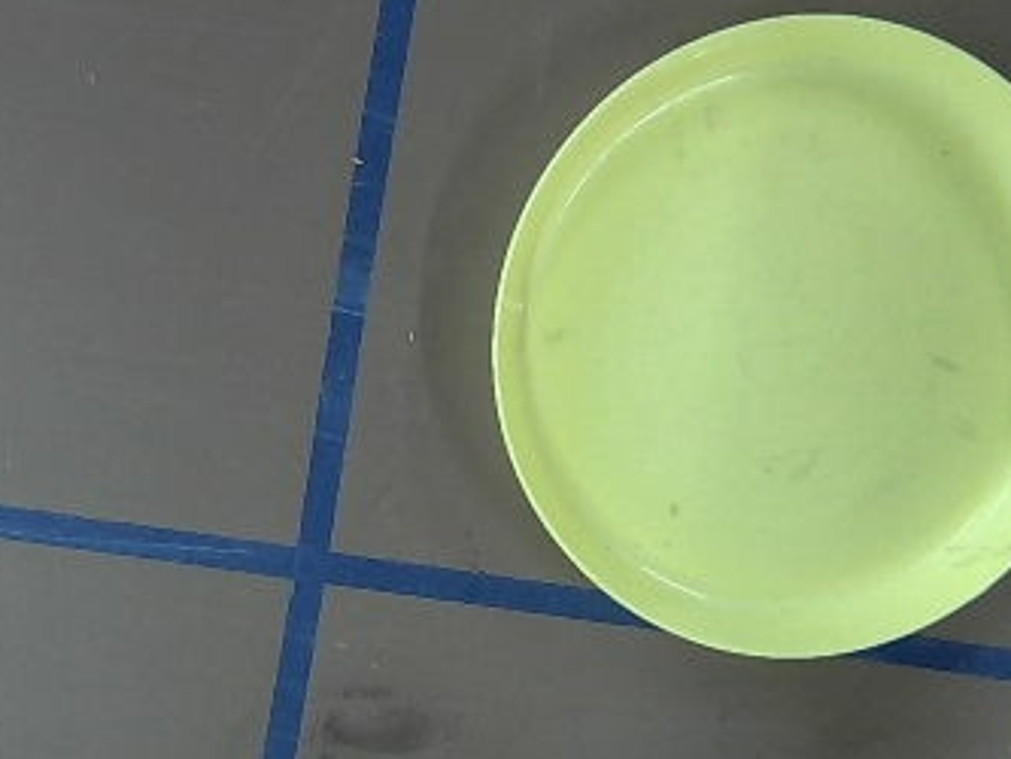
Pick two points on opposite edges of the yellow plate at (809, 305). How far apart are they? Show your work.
Physical span ≈ 18.6 cm
Edges: (803, 16), (803, 654)
Span in the image = 654 - 16 = 638 px
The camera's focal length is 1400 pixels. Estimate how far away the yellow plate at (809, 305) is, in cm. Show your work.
Depth = focal length * physical span / span in the image = 1400 * 18.6 / 638 = 40.8 cm
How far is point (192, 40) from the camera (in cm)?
40.0
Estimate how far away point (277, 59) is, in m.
0.402
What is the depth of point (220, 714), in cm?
42.7
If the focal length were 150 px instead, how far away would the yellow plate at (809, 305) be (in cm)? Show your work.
Depth = focal length * physical span / span in the image = 150 * 18.6 / 638 = 4.4 cm
